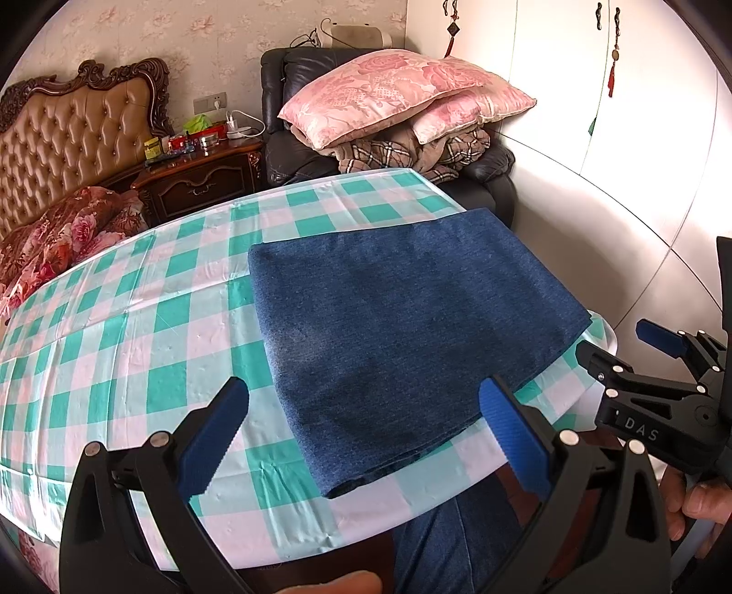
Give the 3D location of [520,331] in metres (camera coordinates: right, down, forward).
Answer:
(0.158, 0.032, 0.255)

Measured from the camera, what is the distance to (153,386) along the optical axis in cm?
23.3

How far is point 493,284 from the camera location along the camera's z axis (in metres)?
0.291

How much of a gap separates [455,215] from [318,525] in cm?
37.3

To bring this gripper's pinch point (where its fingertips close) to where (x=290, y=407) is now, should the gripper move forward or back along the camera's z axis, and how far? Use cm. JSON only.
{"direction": "forward", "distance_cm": 7.5}

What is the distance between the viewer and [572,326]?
24.3cm

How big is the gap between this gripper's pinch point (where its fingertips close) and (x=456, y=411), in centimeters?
10.5

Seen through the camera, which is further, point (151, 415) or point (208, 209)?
point (208, 209)

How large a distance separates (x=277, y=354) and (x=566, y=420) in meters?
0.462

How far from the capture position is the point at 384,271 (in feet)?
1.034

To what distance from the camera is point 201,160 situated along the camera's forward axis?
34.45 inches

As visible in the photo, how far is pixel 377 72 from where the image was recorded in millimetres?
649

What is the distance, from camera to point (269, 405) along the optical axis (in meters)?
0.235

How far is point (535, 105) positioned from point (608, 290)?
0.716 metres

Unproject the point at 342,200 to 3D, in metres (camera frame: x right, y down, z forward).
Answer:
(-0.041, -0.184, 0.497)

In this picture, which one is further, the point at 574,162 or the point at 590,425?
the point at 574,162

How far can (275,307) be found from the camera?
0.278m

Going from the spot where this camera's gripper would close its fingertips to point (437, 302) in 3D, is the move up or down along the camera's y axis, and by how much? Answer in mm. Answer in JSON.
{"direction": "up", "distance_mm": 33}

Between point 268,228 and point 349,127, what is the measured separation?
1.386ft

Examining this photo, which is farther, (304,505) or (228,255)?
(228,255)

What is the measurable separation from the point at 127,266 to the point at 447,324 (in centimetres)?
54.3

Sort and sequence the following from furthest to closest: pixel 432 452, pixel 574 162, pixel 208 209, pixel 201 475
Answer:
1. pixel 574 162
2. pixel 208 209
3. pixel 432 452
4. pixel 201 475

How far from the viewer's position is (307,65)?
863 millimetres

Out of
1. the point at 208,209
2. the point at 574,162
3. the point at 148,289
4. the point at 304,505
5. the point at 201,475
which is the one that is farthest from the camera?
the point at 574,162

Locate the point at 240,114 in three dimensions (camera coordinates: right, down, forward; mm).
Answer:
(-579, -860, 1009)

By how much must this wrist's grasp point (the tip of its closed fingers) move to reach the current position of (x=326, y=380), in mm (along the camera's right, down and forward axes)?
(-31, 32, 95)

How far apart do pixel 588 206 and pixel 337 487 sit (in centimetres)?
103.9
